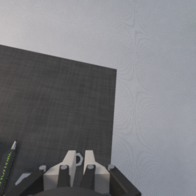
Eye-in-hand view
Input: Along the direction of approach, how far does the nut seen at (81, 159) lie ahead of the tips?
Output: 91 millimeters
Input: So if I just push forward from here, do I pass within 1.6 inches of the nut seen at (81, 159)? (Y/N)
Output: N
